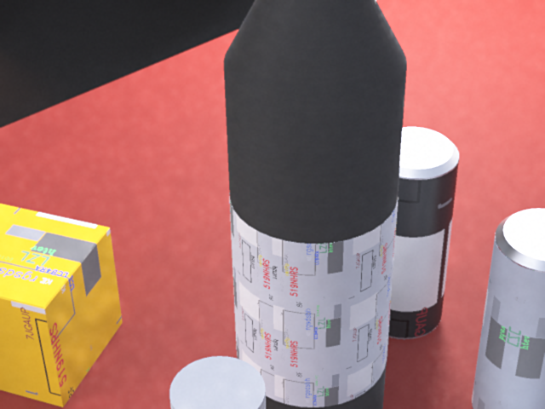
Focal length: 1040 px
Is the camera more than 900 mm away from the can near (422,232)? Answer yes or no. no
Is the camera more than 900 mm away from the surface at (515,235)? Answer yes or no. no
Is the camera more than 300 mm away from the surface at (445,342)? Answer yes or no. yes
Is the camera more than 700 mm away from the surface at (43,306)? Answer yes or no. no
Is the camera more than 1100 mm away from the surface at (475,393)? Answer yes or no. no
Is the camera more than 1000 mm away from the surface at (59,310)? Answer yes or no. no
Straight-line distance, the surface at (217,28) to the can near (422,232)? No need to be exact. 1884 mm
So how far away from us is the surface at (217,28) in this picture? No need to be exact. 2440 mm
